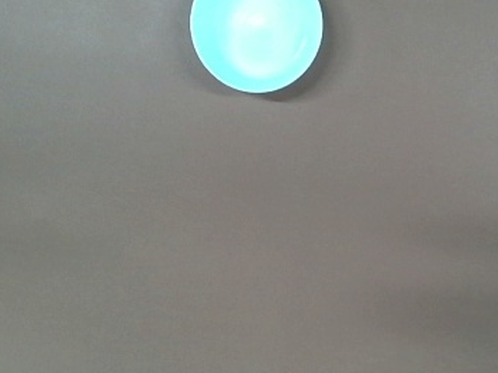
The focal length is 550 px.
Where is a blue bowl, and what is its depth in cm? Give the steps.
Position in the image: (256, 21)
Edges: (189, 24), (324, 24)
Size in the image = 324 - 189 = 135 px
Actual size: about 12.4 cm
Depth = focal length * actual size / size in the image = 550 * 12.4 / 135 = 50.5 cm
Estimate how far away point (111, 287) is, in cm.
58.7
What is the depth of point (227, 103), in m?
0.55
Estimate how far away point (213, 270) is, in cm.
58.1
